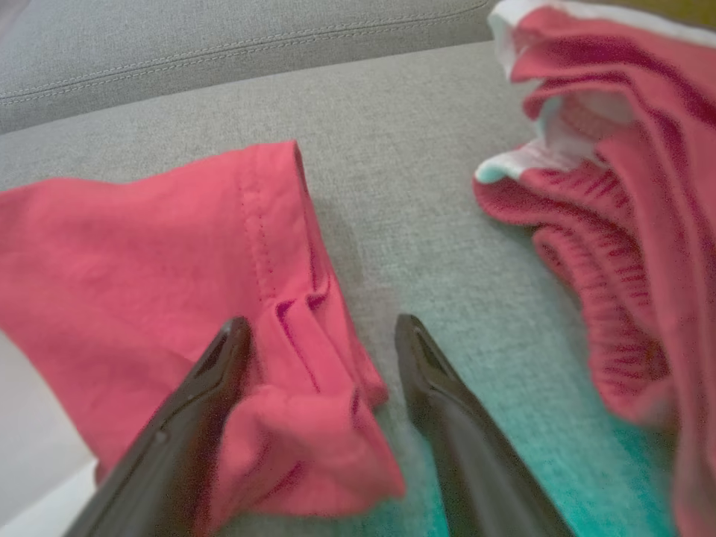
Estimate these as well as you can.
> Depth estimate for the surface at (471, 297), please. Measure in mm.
Roughly 109 mm.
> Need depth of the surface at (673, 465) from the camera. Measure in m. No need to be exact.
It's about 0.08 m away.
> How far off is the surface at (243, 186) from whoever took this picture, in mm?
106 mm, roughly.
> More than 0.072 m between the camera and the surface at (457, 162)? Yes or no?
Yes
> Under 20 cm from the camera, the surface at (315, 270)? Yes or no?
Yes
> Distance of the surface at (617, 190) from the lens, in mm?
The surface at (617, 190) sits about 88 mm away.
